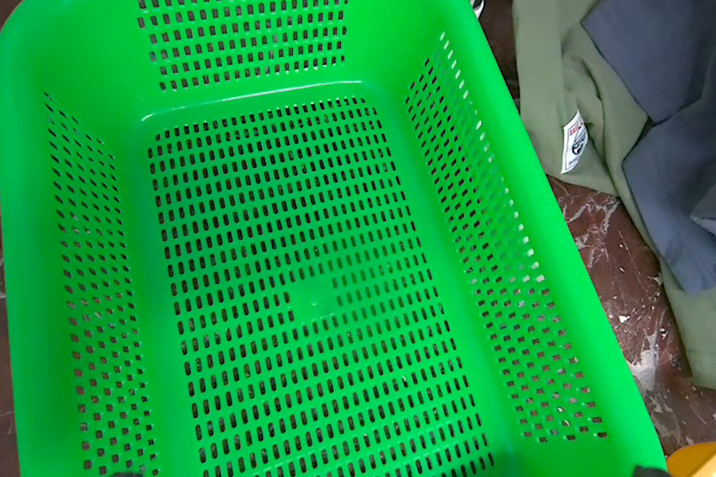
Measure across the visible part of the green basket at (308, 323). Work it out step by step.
Actual size ≈ 26.8 cm
Edge pixels: (10, 328), (592, 288)
Size in pixels = sqrt((592 - 10)^2 + (328 - 288)^2) = 583 px
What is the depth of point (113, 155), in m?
0.318
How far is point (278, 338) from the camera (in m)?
0.310
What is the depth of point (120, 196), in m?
0.313
